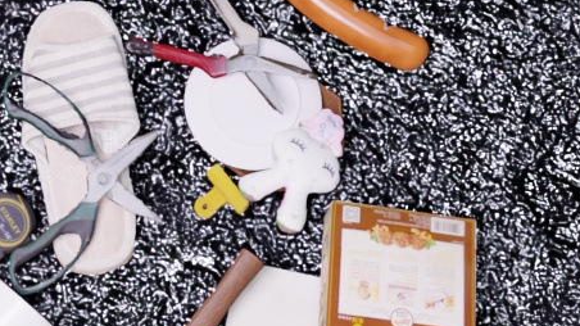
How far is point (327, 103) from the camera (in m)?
1.16
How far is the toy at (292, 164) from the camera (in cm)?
112.8
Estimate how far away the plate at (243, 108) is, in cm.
115.2
